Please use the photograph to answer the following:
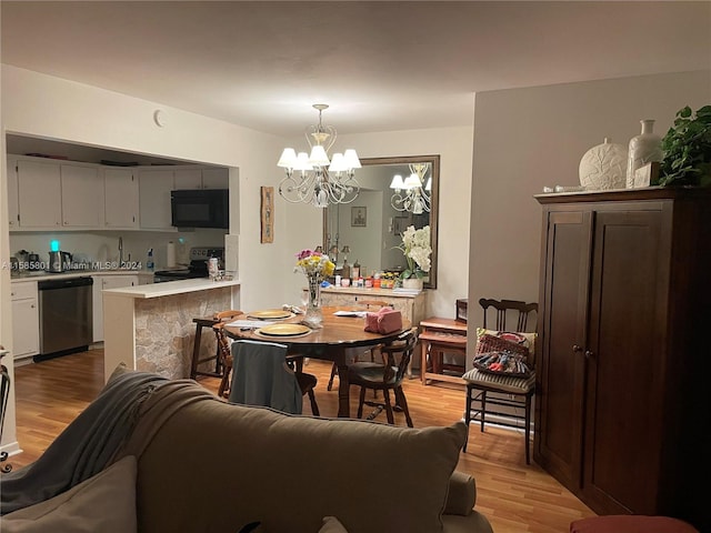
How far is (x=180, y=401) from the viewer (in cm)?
177

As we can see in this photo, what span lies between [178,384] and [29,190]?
4947 millimetres

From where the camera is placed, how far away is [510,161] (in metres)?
3.89

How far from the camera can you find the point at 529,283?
12.8 feet

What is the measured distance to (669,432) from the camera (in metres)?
2.41

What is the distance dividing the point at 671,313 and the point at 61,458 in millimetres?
2465

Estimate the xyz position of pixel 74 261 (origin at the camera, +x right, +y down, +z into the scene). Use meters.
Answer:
(-3.40, -0.06, 6.46)

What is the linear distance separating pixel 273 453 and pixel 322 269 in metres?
2.50

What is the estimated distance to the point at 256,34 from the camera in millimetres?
2684

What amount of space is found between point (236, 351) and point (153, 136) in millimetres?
2110

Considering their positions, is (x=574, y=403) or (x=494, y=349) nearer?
(x=574, y=403)

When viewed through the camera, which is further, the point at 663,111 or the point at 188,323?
the point at 188,323

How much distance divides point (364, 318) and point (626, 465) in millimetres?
2129

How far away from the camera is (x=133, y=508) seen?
156cm

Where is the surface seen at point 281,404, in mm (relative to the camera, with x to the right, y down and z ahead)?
(-456, 854, 3291)

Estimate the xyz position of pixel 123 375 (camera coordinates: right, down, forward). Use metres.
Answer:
(-0.84, 0.40, 1.93)

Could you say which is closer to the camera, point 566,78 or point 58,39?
point 58,39

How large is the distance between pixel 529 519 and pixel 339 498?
1.79m

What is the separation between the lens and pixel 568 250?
3.06 metres

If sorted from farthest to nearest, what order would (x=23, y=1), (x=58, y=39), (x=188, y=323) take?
(x=188, y=323), (x=58, y=39), (x=23, y=1)

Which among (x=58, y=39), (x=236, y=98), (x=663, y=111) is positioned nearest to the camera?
(x=58, y=39)

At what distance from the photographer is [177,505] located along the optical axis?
1.58 m

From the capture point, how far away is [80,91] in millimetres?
3762
